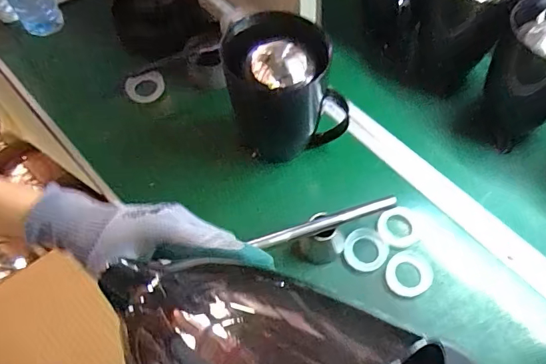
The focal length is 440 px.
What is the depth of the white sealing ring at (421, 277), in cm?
57.1
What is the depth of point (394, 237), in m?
0.59
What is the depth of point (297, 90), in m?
0.55
